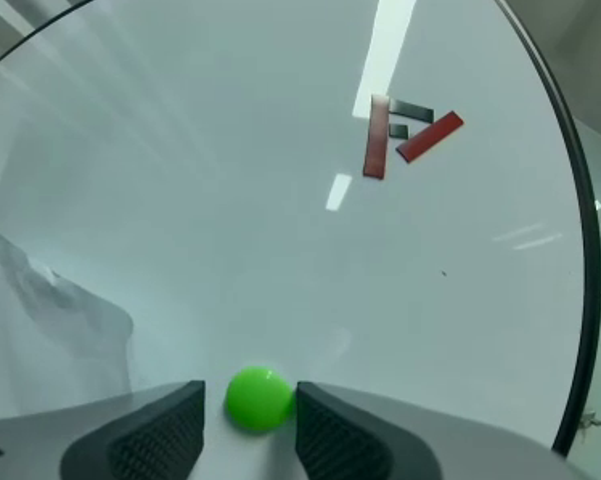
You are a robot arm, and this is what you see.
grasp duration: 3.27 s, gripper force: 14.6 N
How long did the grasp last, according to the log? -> 3.27 s
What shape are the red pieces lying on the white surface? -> Long, thin rectangles
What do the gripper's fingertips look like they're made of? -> They seem to be made of black rubber or plastic with a textured surface.
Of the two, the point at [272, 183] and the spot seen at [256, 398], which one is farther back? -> point at [272, 183]
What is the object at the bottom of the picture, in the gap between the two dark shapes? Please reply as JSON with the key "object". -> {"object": "small round bright green object"}
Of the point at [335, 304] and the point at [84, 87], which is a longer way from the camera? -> point at [84, 87]
